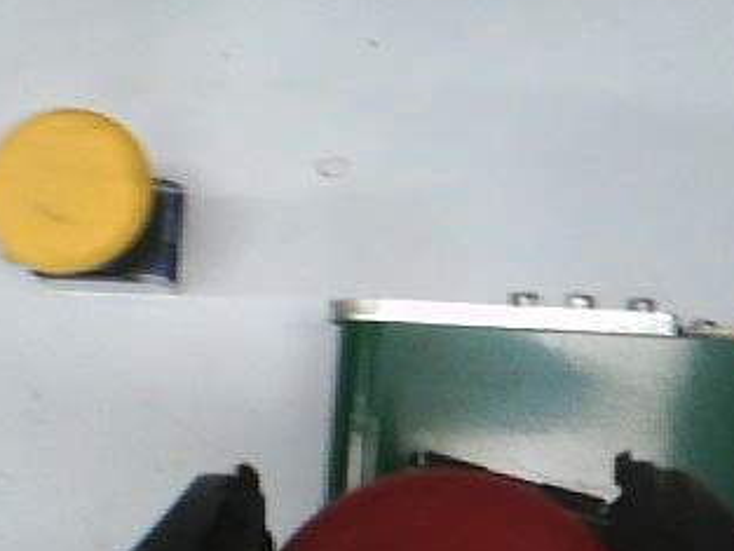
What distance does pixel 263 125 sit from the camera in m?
0.34

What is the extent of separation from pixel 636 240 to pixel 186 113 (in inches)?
5.43

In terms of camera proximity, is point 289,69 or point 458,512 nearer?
point 458,512

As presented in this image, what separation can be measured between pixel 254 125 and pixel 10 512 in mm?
128

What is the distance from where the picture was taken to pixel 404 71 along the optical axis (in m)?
0.34

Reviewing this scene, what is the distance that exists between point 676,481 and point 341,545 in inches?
1.35

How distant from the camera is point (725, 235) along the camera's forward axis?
338 mm

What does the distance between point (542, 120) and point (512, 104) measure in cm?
1.0

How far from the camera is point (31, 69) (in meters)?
0.34

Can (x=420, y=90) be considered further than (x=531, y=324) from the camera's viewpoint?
Yes

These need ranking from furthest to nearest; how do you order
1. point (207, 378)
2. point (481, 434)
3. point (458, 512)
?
point (207, 378) → point (481, 434) → point (458, 512)

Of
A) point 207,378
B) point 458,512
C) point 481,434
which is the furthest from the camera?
point 207,378

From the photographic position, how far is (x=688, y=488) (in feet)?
0.37

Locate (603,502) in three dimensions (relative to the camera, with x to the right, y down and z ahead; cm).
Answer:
(5.3, 5.1, 25.5)

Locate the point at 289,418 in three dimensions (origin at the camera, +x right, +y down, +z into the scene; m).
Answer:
(-0.022, 0.041, 0.328)

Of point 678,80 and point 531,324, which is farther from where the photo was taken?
point 678,80

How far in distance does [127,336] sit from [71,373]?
1.8 cm

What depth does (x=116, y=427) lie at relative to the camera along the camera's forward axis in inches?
12.89

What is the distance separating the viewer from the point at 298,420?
328 millimetres

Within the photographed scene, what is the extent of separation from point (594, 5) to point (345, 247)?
0.350 ft

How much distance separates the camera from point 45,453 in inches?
12.84

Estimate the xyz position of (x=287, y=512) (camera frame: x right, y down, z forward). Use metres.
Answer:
(-0.022, 0.067, 0.324)

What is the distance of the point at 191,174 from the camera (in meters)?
0.34
